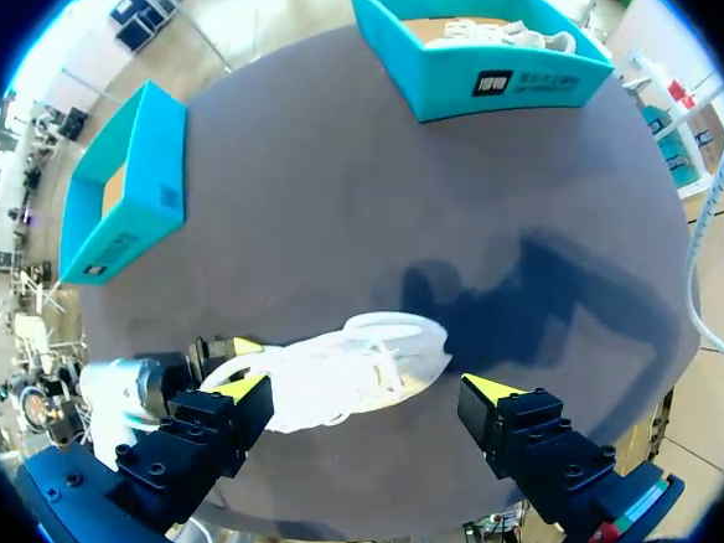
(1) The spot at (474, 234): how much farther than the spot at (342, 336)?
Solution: Seen from the camera, the spot at (474, 234) lies further off than the spot at (342, 336) by about 60 millimeters.
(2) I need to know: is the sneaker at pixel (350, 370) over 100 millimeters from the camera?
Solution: Yes.
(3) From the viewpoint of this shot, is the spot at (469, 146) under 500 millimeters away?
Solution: Yes.
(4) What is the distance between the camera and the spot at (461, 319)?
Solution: The range from the camera to the spot at (461, 319) is 300 millimeters.
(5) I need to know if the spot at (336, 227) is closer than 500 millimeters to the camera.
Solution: Yes.
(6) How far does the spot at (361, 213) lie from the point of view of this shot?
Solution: In this image, the depth of the spot at (361, 213) is roughly 327 millimeters.
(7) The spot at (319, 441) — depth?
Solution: From where the picture was taken, the spot at (319, 441) is about 308 millimeters away.
